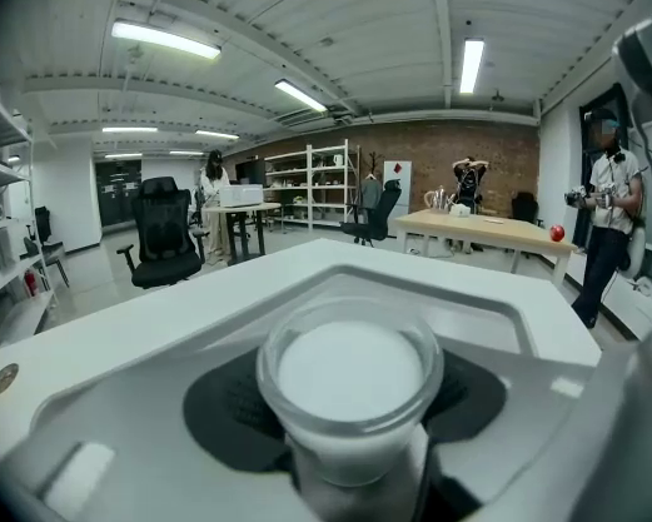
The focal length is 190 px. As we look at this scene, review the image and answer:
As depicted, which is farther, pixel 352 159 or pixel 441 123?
pixel 352 159

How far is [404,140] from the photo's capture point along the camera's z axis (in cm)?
282.5

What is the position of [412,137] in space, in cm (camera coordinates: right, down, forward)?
(151.5, -222.8, 273.3)

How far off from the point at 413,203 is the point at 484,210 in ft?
4.16

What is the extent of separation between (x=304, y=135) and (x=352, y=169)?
1623mm

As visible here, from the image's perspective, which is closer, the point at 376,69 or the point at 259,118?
the point at 376,69

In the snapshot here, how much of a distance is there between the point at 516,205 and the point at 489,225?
2.57 metres

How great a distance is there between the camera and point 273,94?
8.077ft

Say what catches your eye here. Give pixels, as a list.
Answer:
- small round cup (348, 377)

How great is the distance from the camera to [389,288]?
22.9cm

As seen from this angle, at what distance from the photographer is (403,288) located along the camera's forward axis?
0.22 metres

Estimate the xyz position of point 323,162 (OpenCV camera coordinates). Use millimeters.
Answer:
(-86, -2012, 3542)

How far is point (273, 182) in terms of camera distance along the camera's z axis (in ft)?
14.57

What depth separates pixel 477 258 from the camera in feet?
6.93

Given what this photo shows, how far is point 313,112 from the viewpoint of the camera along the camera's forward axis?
118.12 inches

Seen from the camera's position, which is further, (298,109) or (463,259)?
(298,109)

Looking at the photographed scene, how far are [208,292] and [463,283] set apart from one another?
377mm

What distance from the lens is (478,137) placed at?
2127mm
